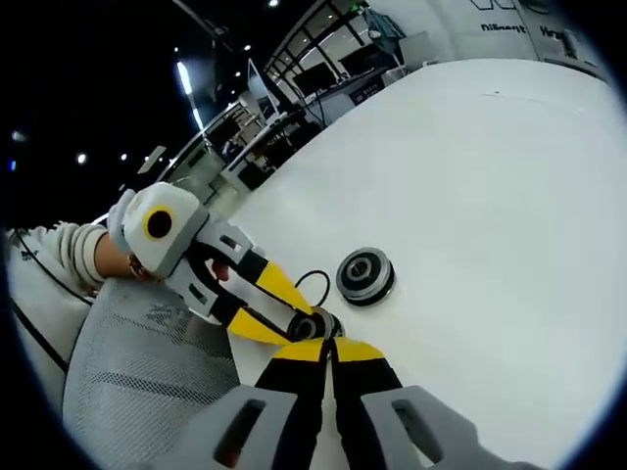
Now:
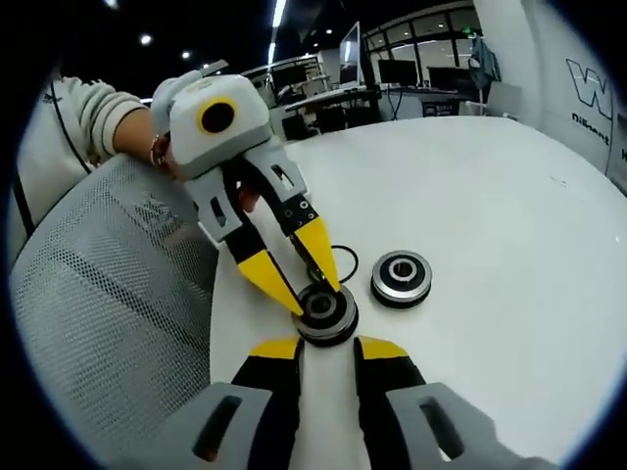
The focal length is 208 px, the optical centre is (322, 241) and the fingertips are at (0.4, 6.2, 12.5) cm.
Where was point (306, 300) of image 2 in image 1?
[293, 331]
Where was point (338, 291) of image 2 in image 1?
[313, 313]
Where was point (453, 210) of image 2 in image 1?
[395, 187]
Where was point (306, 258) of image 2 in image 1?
[277, 299]
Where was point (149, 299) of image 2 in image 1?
[184, 383]
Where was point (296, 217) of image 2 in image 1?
[252, 272]
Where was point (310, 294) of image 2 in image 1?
[294, 325]
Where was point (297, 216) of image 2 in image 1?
[252, 270]
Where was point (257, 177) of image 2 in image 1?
[213, 253]
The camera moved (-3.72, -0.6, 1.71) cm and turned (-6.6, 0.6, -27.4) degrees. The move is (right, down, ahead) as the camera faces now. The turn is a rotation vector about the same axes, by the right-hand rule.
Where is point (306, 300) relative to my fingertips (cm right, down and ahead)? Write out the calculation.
In image 1: (293, 331)
Lens distortion: too large to triangulate
Estimated depth ≈ 13.2 cm
Right of the camera = (x - centre x) * depth / focal length = (306 - 322) * 13.2 / 208 = -1.0 cm
Down from the camera = (y - centre y) * depth / focal length = (300 - 241) * 13.2 / 208 = 3.7 cm
From the fingertips = (right, down, depth) - fingertips = (-1.0, 3.7, 13.2) - (0.4, 6.2, 12.5) = (-1.4, -2.5, 0.7) cm
Between the fingers? no
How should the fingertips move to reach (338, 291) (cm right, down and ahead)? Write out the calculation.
In image 1: (313, 313)
Lens distortion: small
Corrected for the turn = (313, 313) rotated by (6.6, -0.6, 27.4) degrees = (285, 276)
Shift in x = 285 - 338 = -53 px
Pixels from centre = 285 - 322 = -37 px
Depth = (focal length * move right - pixels from centre * move ahead) / shift = (208 * (-3.72) - (-37) * 1.71) / (-53) = (-773.76 - (-63.27)) / (-53) = -710.49 / (-53) = 13.4 cm
Right of the camera = (x - centre x) * depth / focal length = (338 - 322) * 13.4 / 208 = 1.0 cm
Down from the camera = (y - centre y) * depth / focal length = (291 - 241) * 13.4 / 208 = 3.2 cm
From the fingertips = (right, down, depth) - fingertips = (1.0, 3.2, 13.4) - (0.4, 6.2, 12.5) = (0.6, -3.0, 0.9) cm
Between the fingers? no
